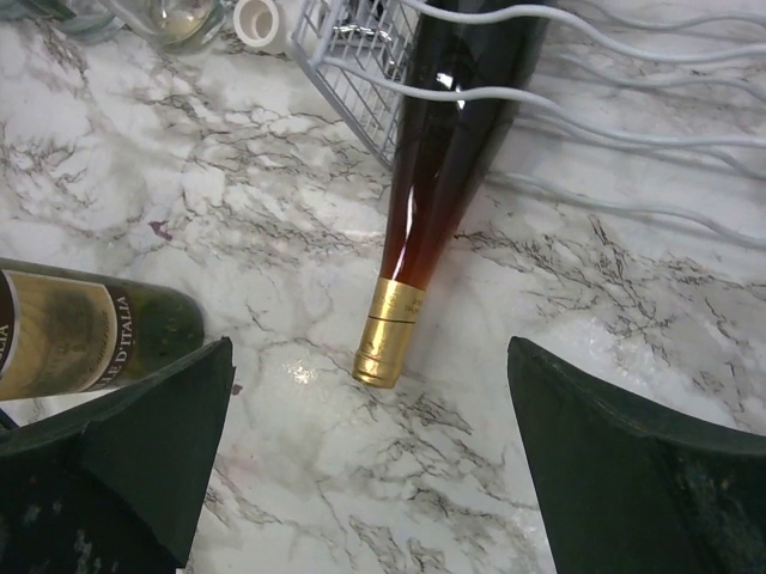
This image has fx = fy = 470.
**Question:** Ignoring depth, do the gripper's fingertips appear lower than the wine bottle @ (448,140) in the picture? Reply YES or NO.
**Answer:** YES.

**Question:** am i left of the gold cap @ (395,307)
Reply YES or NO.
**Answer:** YES.

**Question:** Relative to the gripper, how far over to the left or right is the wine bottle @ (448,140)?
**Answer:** Right 0.04m.

